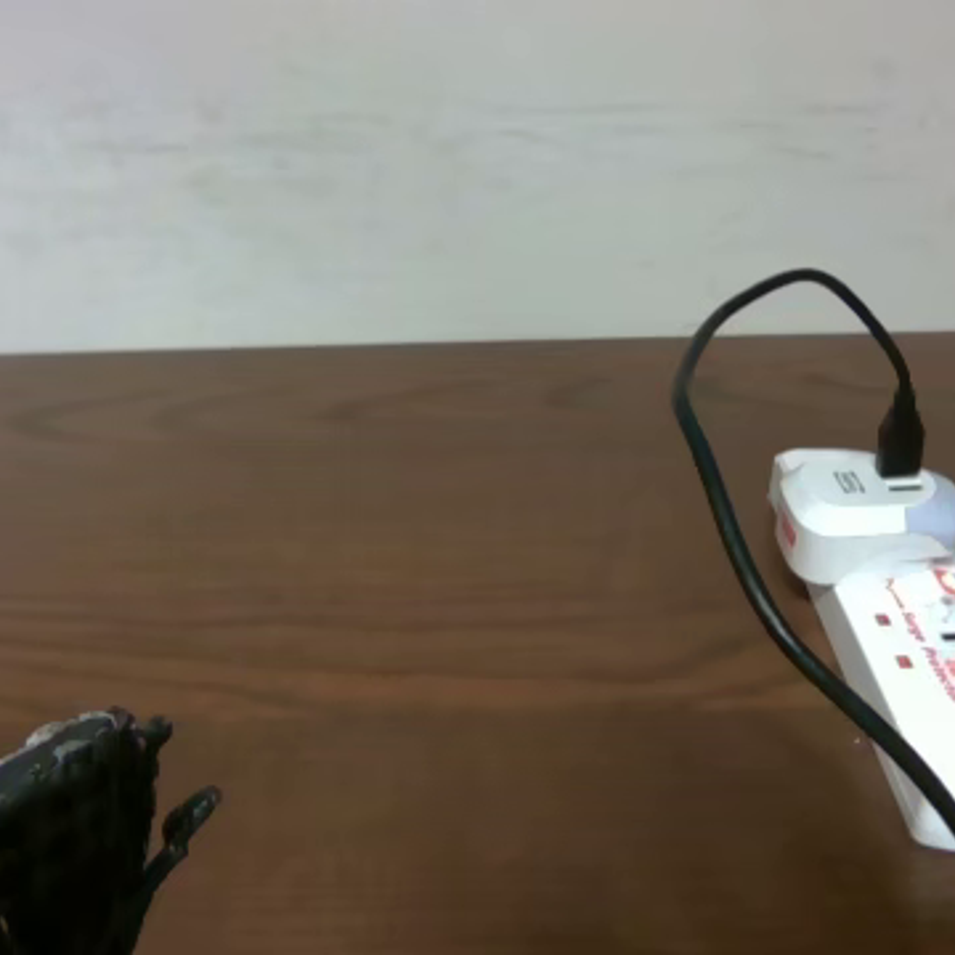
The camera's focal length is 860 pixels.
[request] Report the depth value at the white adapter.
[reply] I'd estimate 297 millimeters.
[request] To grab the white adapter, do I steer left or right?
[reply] Right.
